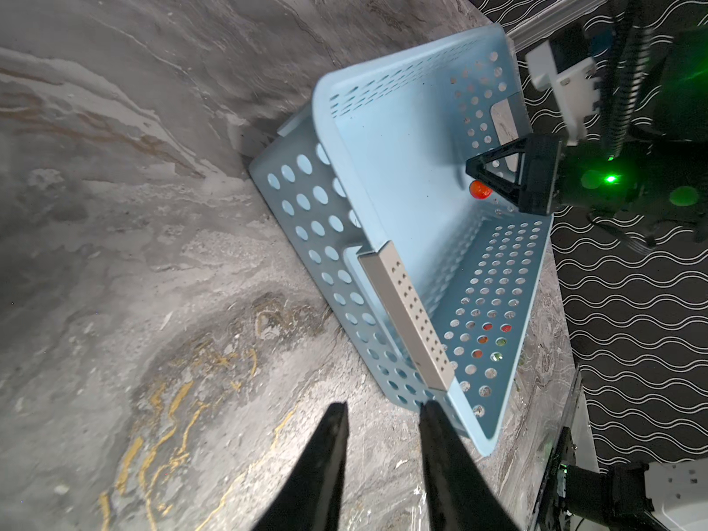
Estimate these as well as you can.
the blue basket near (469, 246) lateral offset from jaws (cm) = right by 10.0
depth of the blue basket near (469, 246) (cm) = 36.2
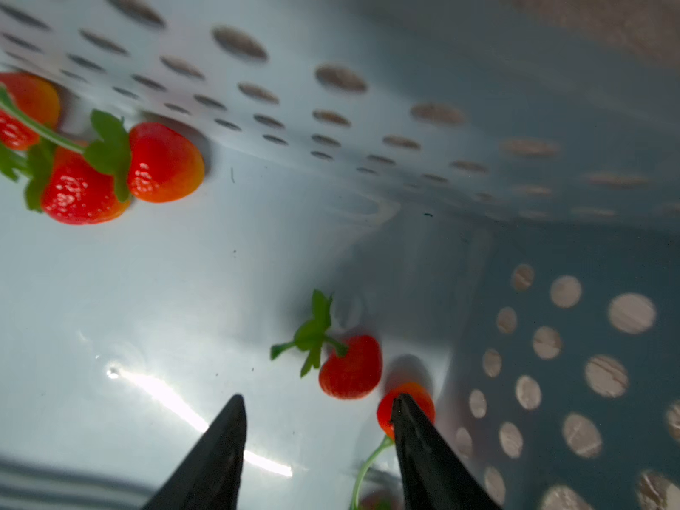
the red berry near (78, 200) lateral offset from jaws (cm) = left by 8.1
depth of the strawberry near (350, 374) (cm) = 11.6
